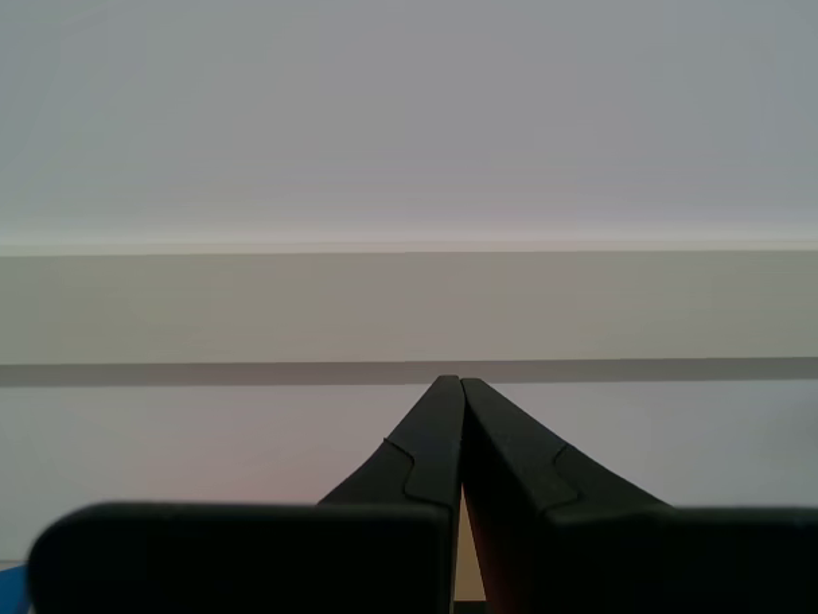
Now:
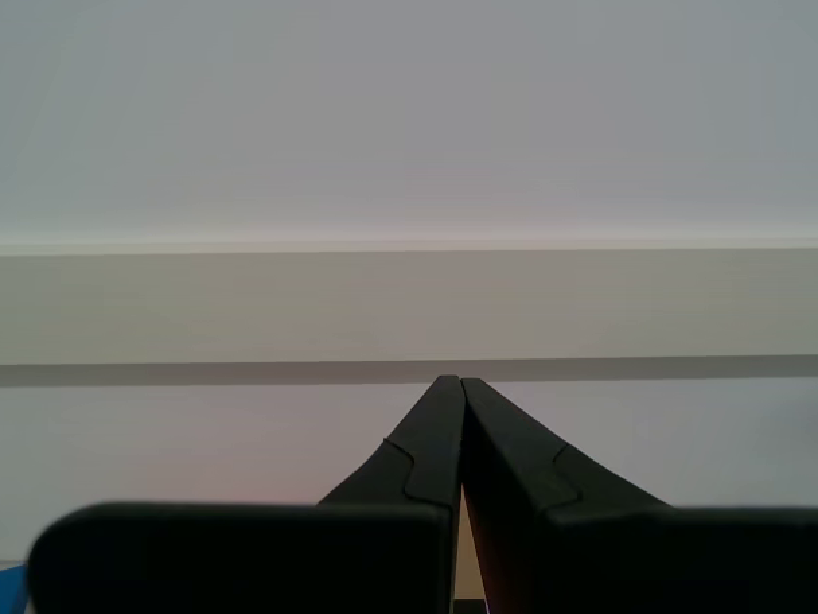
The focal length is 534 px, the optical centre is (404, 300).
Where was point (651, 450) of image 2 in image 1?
[610, 310]
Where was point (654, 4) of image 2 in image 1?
out of view
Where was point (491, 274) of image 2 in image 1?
out of view
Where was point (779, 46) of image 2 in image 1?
out of view
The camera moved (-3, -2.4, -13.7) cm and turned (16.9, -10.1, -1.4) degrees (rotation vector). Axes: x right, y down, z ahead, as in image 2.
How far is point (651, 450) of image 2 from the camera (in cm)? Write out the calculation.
Same point in image 1: (610, 310)
Lens distortion: small
With the camera's turn undone = (610, 310) rotated by (-16.9, 10.1, 1.4) degrees = (741, 490)
Disparity in x = 741 - 651 = 90 px
Pixels from centre = 741 - 404 = 337 px
Depth = (focal length * move right - pixels from centre * move ahead) / disparity = (534 * (-3) - 337 * (-13.7)) / 90 = (-1602 - (-4616.9)) / 90 = 3014.9 / 90 = 33.5 cm
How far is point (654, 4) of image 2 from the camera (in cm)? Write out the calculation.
Same point in image 1: out of view, so can't triangulate
Estimated depth ≈ 28.0 cm
